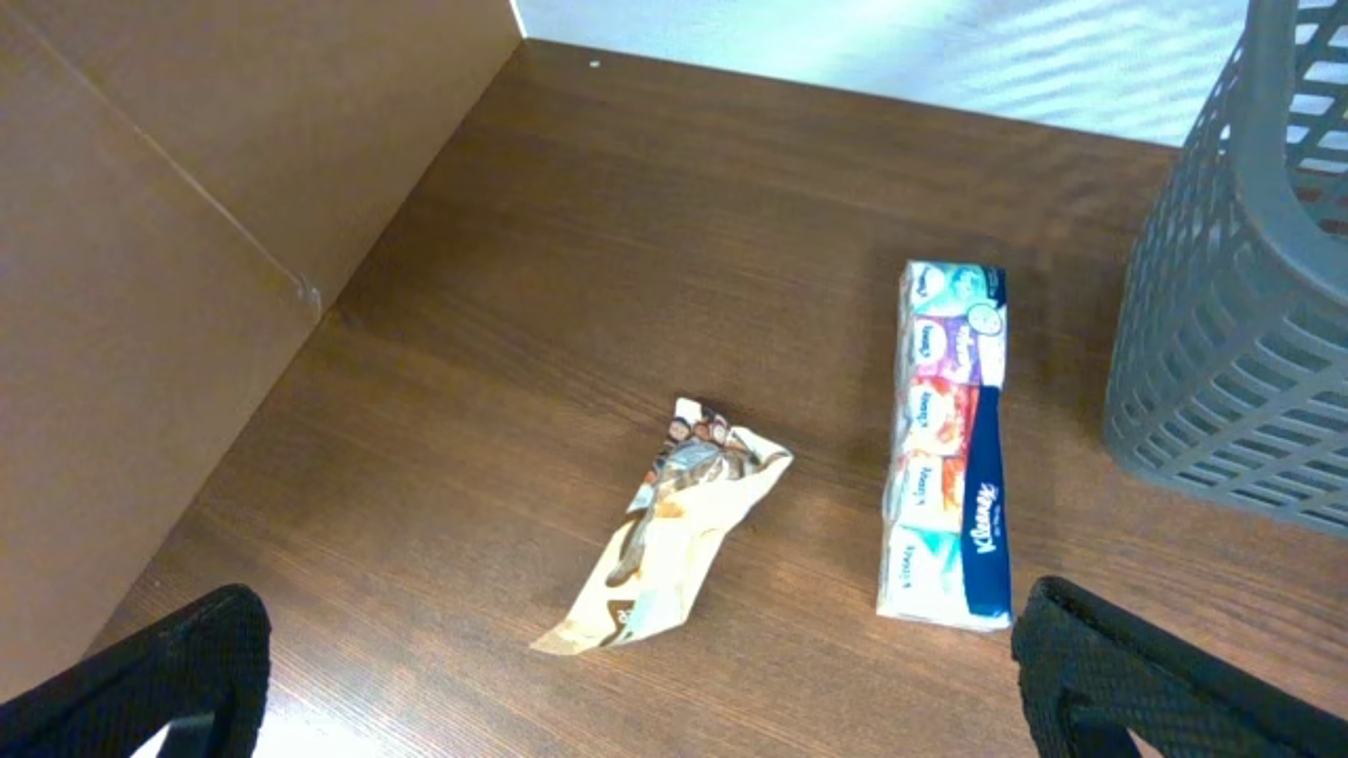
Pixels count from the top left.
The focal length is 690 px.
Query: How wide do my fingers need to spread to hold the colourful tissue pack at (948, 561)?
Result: 68 millimeters.
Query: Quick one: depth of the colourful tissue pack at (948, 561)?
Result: 429 millimeters.
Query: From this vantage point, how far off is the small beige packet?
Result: 480 millimeters.
